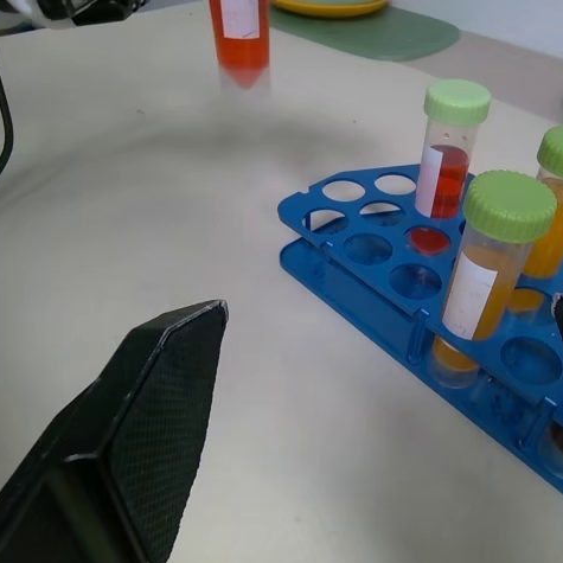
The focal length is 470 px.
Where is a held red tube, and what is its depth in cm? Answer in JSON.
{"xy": [241, 42], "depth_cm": 23.9}
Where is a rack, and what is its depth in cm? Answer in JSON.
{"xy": [379, 277], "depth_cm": 24.9}
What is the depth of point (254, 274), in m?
0.312
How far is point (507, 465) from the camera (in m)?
0.229
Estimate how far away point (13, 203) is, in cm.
34.7
